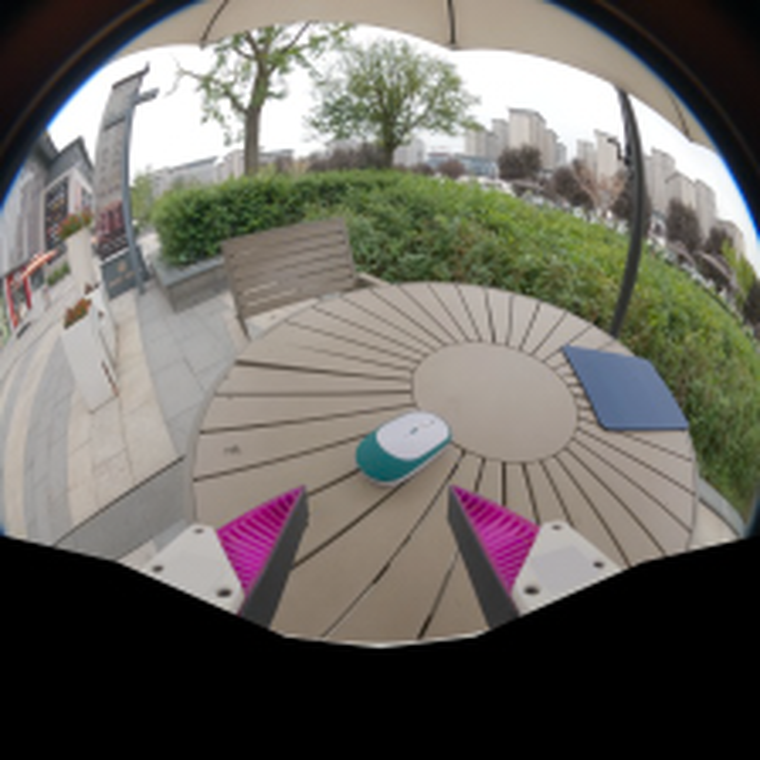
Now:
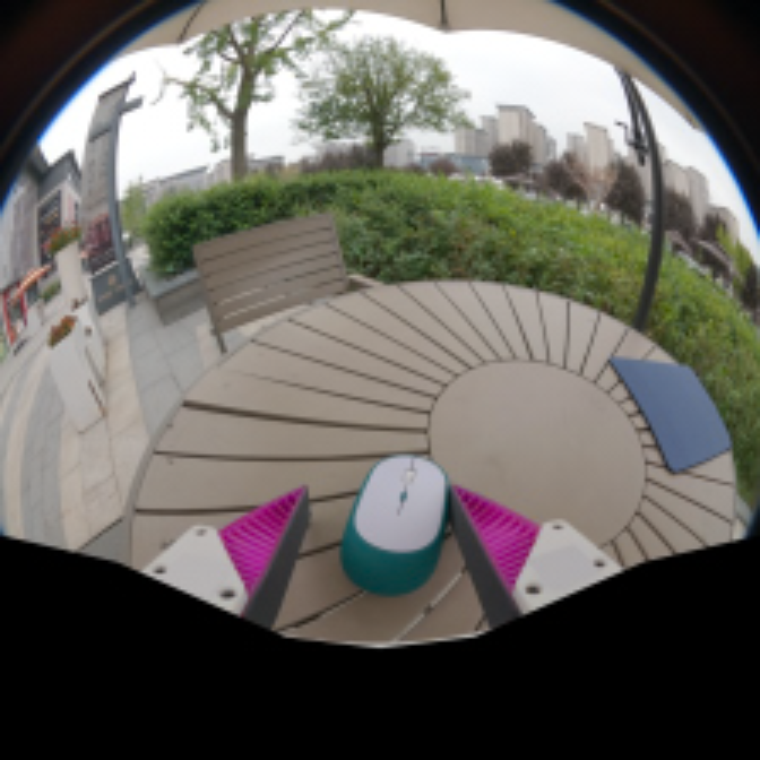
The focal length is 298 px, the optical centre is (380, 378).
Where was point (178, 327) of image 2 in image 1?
[189, 314]
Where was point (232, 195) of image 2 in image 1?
[245, 190]
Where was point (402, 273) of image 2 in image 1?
[405, 272]
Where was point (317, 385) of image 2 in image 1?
[337, 351]
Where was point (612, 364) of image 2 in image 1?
[563, 350]
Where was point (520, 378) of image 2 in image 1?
[482, 354]
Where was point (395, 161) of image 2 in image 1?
[404, 160]
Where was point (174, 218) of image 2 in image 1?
[188, 211]
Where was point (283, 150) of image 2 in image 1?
[293, 145]
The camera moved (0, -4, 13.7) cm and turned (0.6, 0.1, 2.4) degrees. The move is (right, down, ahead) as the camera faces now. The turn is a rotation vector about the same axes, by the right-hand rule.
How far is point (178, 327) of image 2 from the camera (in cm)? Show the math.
In image 1: (189, 314)
Lens distortion: too large to triangulate
Depth ≈ 215.0 cm
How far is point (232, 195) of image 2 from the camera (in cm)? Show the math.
In image 1: (245, 190)
Lens distortion: too large to triangulate
Depth ≈ 231.5 cm
